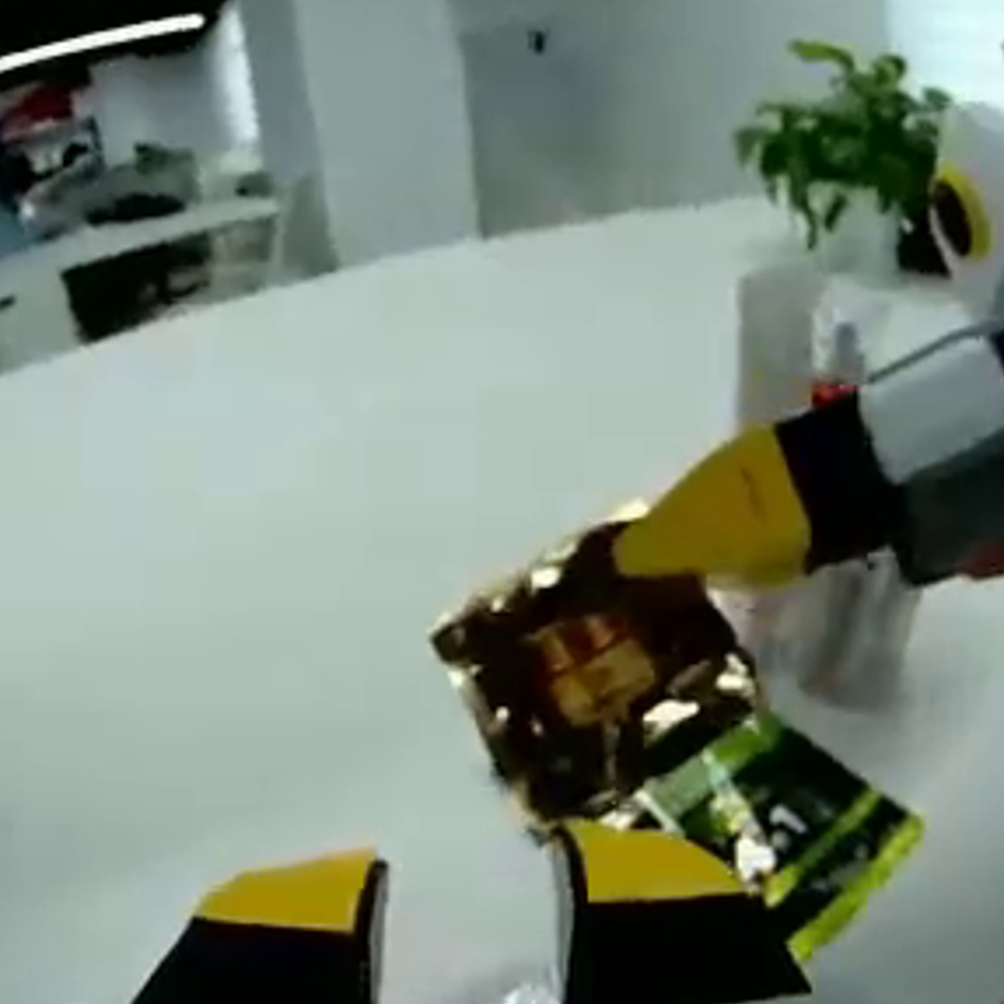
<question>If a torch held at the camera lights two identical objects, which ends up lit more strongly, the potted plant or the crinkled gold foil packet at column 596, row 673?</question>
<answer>the crinkled gold foil packet</answer>
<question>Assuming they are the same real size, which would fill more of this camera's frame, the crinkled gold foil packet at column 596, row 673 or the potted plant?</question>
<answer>the crinkled gold foil packet</answer>
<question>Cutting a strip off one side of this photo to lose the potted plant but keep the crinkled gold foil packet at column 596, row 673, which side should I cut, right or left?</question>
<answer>right</answer>
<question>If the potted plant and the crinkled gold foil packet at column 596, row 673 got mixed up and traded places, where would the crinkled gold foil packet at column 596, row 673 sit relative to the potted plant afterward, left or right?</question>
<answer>right</answer>
